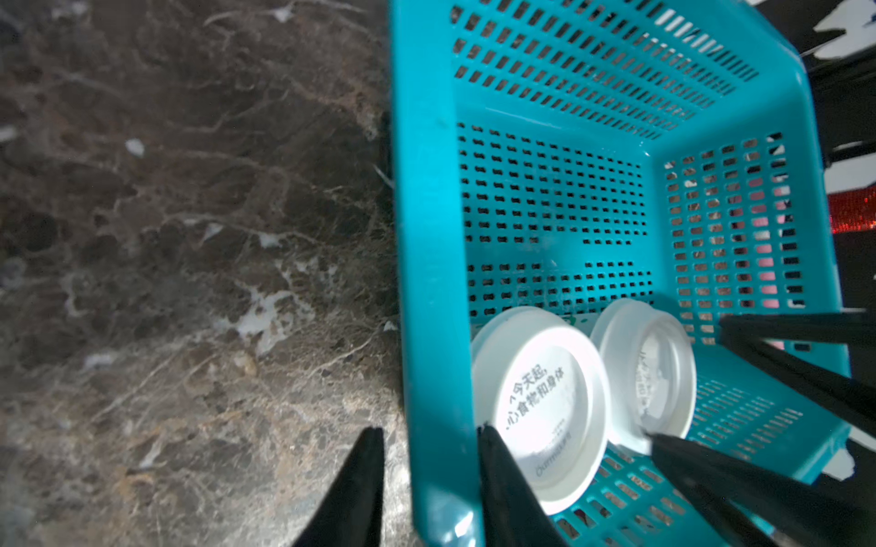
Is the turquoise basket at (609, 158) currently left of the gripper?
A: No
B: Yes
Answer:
A
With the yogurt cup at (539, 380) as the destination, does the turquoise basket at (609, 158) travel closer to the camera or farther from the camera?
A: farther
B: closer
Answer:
B
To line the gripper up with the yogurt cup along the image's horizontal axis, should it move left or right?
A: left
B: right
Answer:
B
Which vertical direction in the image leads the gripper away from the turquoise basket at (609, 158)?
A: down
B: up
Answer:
A
